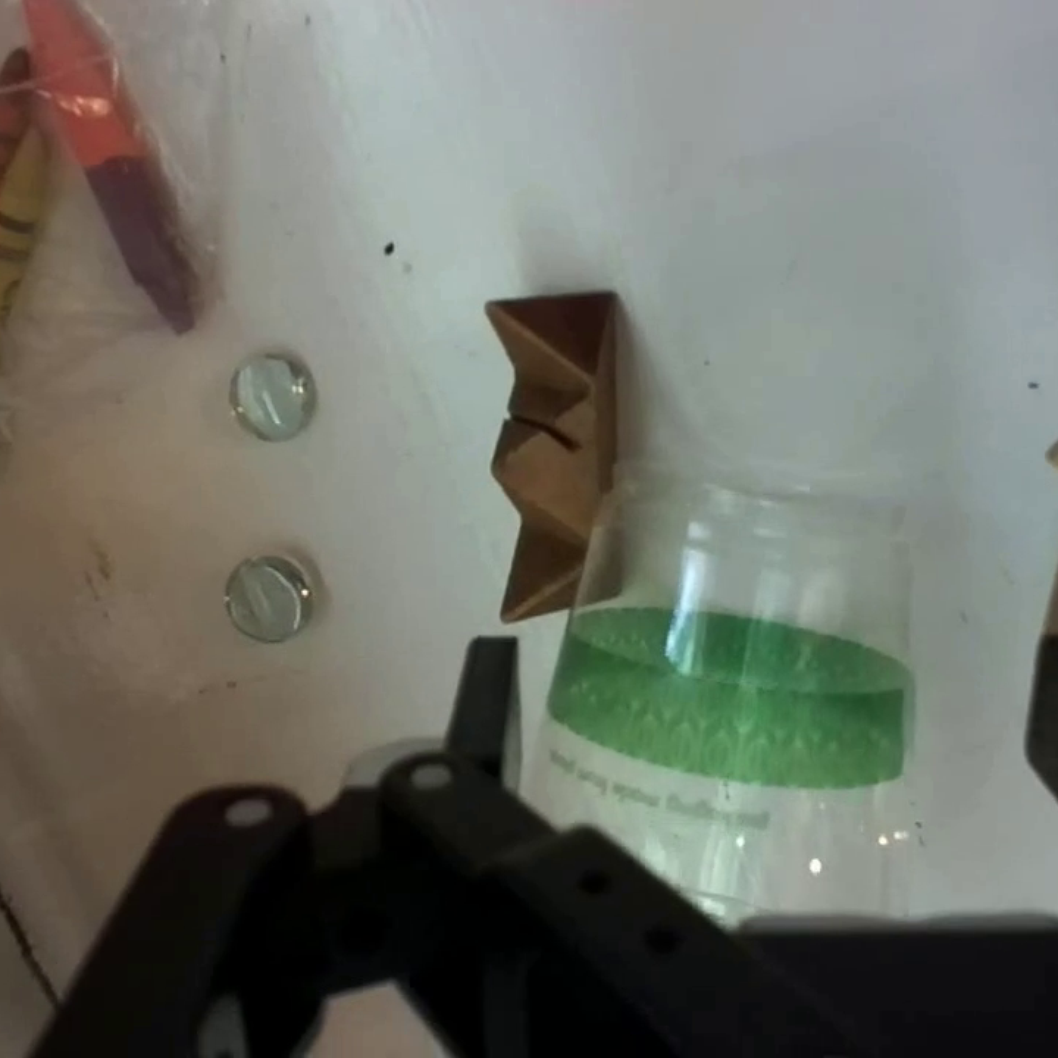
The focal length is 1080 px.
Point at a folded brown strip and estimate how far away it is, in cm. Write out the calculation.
Pixel: (563, 450)
Opposite edges: (552, 296), (564, 609)
Size in the image = √((564 − 552)² + (609 − 296)²) = 313 px
Real size ≈ 6.1 cm
Depth = focal length × real size / size in the image = 1080 × 6.1 / 313 = 21.0 cm
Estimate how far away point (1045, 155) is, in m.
0.187
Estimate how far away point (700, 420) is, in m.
0.212
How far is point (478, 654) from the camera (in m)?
0.152
